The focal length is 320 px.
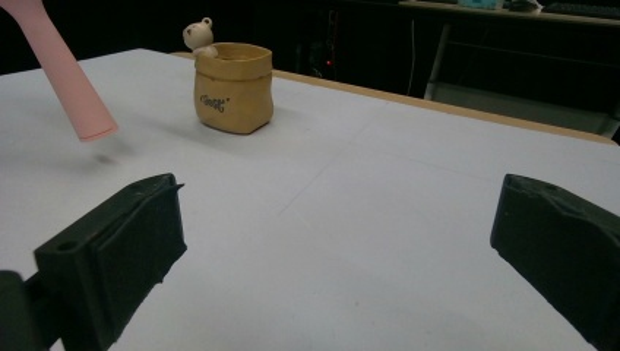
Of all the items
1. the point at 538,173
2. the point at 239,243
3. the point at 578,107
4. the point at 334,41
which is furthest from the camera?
the point at 334,41

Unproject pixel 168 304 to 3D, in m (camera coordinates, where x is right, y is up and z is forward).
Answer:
(-0.073, -0.067, 0.165)

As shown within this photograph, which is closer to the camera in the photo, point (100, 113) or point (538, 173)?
point (100, 113)

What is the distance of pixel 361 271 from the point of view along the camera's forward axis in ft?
0.615

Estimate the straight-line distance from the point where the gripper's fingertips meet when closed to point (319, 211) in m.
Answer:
0.121

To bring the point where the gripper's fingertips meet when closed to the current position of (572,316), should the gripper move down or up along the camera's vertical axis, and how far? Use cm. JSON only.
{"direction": "down", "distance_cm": 2.2}

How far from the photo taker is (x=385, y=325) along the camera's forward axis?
15.9 cm

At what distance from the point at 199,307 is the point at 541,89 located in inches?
67.04

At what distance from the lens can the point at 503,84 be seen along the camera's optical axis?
4.795ft

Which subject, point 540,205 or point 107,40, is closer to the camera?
point 540,205

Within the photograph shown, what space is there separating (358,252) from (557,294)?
5.24 inches

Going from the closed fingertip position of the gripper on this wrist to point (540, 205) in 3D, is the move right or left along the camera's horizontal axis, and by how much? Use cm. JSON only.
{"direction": "right", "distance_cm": 4.6}

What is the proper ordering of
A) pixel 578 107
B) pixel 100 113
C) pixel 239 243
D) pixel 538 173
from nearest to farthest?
pixel 239 243, pixel 100 113, pixel 538 173, pixel 578 107

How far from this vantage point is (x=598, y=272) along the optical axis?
0.207 ft

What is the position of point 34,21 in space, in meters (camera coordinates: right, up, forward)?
(-0.192, 0.109, 0.221)

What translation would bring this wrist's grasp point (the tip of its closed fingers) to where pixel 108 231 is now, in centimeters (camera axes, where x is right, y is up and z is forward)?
(-4.8, -0.3, -5.1)

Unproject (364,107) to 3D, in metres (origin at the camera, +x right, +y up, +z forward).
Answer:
(0.073, 0.090, 0.413)

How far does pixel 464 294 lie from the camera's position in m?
0.176

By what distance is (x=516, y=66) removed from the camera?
4.630ft

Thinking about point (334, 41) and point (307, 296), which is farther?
point (334, 41)

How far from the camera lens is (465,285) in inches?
7.13

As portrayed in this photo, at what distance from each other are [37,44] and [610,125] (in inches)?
68.21

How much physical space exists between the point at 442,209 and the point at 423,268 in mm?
65

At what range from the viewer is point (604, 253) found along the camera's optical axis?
62mm

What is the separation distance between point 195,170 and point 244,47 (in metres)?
0.158

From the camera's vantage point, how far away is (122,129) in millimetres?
331

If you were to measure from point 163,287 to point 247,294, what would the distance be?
47 mm
